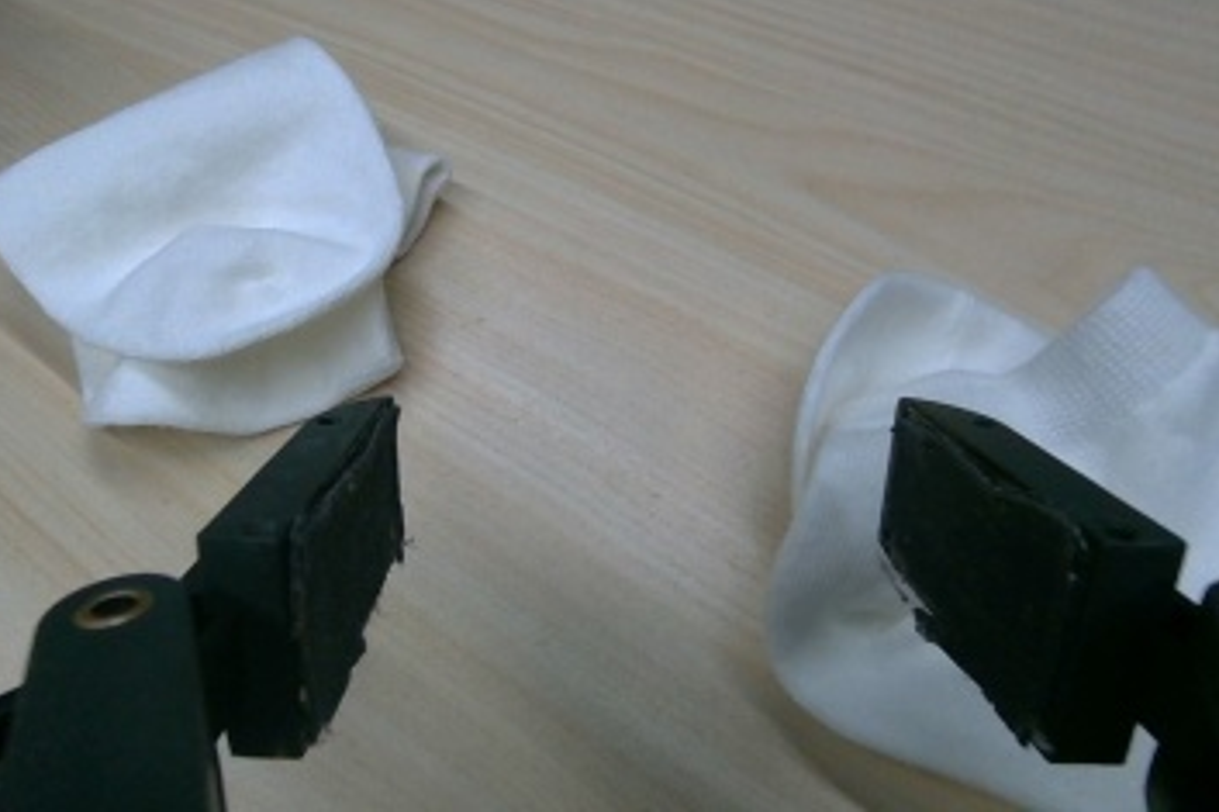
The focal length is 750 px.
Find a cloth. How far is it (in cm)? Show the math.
Pixel: (202, 229)
Edge pixels: (72, 335), (430, 155)
Span in pixels = sqrt((430 - 72)**2 + (335 - 155)**2) = 401 px
Real span ~ 8.4 cm
Distance = focal length * real span / span in pixels = 750 * 8.4 / 401 = 15.7 cm
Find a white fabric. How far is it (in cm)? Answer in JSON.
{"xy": [1189, 457], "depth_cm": 13.3}
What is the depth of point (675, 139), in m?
0.194
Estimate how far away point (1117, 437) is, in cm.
13.5
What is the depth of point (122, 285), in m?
0.153
